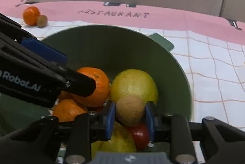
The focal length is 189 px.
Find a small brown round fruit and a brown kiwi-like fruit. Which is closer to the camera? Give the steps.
Small brown round fruit: pixel (129, 110), depth ≈ 13.6 cm
Brown kiwi-like fruit: pixel (42, 21), depth ≈ 38.2 cm
Comparison: 13.6 < 38.2
Closer: small brown round fruit
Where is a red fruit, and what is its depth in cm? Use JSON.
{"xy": [140, 134], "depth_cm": 19.6}
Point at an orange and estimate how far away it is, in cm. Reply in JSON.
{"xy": [101, 87], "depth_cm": 20.2}
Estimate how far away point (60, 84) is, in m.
0.111
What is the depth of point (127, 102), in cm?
14.0
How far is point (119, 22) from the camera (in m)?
0.405
